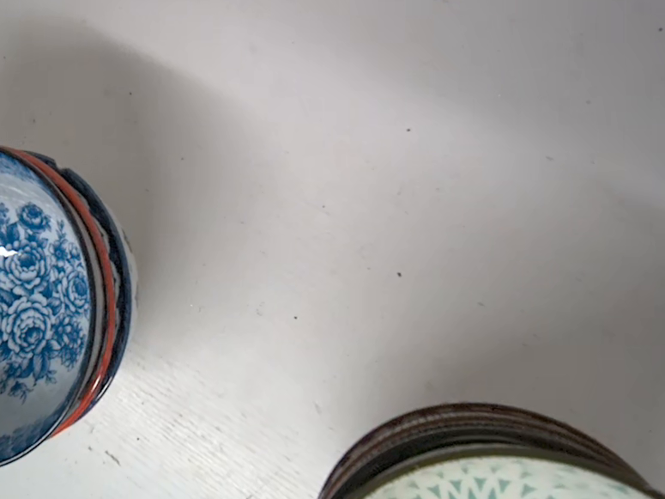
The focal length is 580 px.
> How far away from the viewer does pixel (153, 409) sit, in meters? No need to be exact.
0.28 m
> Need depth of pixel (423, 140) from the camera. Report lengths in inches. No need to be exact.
10 in
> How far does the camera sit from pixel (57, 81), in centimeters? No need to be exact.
27 cm
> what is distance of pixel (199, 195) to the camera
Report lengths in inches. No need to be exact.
11 in
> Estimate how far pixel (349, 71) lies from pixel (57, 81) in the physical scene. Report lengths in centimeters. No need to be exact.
15 cm
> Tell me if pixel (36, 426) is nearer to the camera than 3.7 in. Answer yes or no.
no
